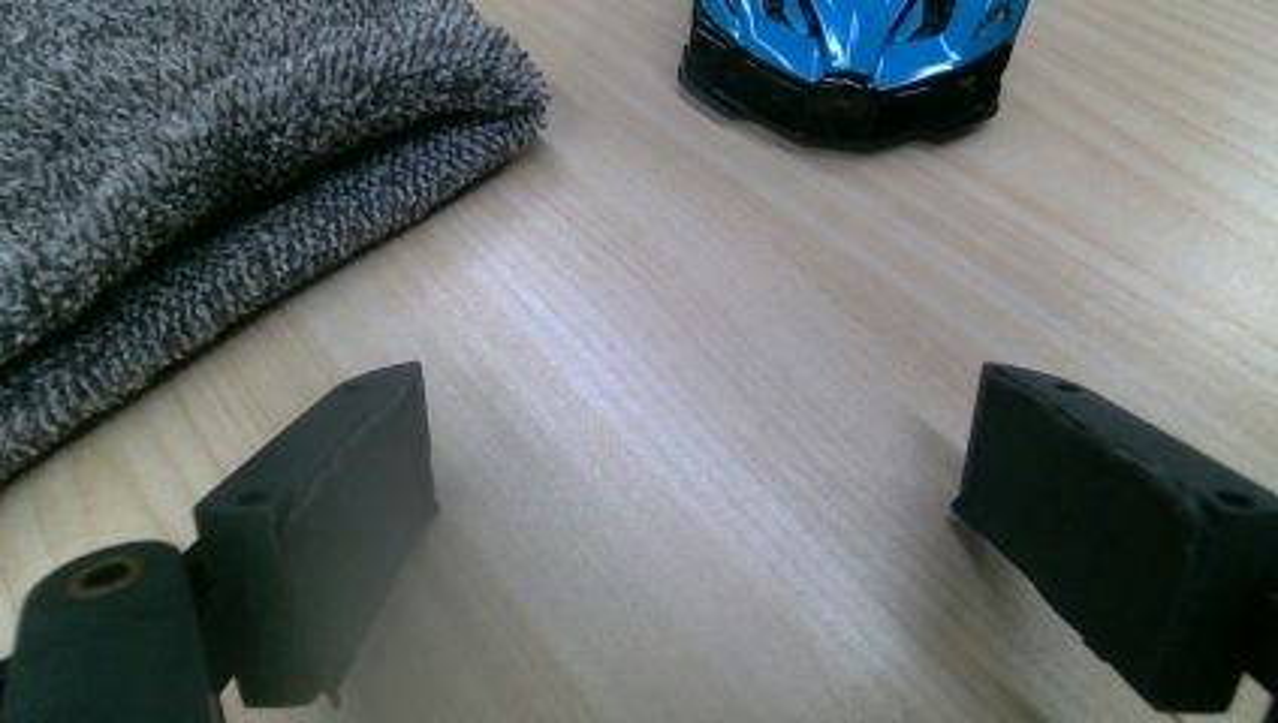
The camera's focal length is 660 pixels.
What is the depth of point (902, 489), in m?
0.104
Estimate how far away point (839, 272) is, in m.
0.124
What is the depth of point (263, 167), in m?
0.107
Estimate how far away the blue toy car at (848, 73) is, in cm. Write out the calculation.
Physical size: about 6.6 cm
Edges: (679, 73), (1002, 73)
Size in the image = 1002 - 679 = 323 px
Depth = focal length * physical size / size in the image = 660 * 6.6 / 323 = 13.5 cm
